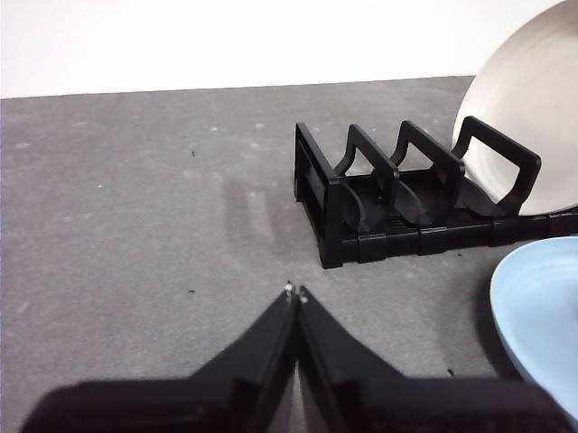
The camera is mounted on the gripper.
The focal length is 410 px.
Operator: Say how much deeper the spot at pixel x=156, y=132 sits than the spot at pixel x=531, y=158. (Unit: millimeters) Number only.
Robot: 226
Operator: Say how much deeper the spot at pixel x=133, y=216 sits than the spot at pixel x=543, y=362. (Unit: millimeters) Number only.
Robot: 133
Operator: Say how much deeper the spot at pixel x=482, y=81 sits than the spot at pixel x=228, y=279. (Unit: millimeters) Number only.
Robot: 115
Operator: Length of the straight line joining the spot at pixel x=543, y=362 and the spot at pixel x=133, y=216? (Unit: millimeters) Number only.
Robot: 341
